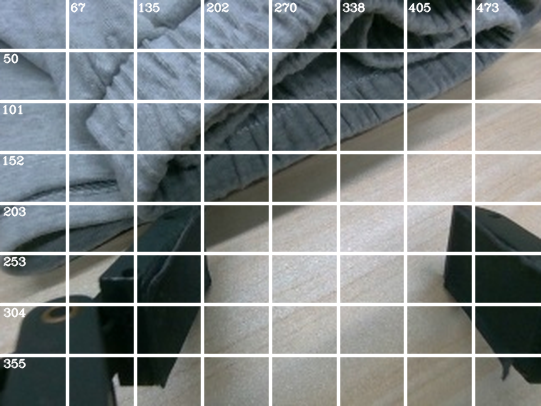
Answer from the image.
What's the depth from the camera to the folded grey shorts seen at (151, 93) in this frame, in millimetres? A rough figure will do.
Approximately 102mm.
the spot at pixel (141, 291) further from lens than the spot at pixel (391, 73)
Nope.
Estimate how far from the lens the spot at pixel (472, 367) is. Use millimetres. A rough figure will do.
Approximately 91mm.
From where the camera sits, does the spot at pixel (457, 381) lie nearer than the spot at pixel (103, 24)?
Yep.
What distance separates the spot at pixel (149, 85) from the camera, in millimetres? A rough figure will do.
Approximately 103mm.
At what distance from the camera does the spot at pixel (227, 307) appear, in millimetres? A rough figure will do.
Approximately 103mm.
